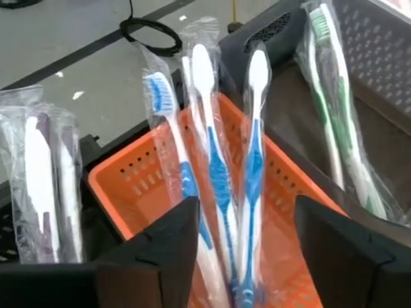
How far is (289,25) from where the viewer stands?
23.8 centimetres

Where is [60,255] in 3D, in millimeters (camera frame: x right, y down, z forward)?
(-83, 59, 161)

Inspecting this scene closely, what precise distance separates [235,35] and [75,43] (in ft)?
5.087

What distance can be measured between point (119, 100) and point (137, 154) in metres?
1.198

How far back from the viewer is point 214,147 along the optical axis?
17.8 centimetres

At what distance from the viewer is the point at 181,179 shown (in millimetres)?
181

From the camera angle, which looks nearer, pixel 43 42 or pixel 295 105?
pixel 295 105

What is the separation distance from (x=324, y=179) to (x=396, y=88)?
142 millimetres

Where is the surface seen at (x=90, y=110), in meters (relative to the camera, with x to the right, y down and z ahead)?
(-0.520, -0.198, 1.294)

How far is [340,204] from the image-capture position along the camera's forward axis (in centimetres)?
17.0

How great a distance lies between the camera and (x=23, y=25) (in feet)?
5.136

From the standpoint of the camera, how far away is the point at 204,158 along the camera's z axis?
18.1 centimetres

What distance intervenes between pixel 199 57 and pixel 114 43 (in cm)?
148.0

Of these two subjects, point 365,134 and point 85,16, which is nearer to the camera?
point 365,134

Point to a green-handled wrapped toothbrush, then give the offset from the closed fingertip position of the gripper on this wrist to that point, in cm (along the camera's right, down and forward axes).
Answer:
[333,111], offset (8.7, -5.4, 10.9)

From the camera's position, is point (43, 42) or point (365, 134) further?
point (43, 42)

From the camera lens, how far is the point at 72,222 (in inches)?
6.62

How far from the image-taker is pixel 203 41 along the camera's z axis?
0.580 ft
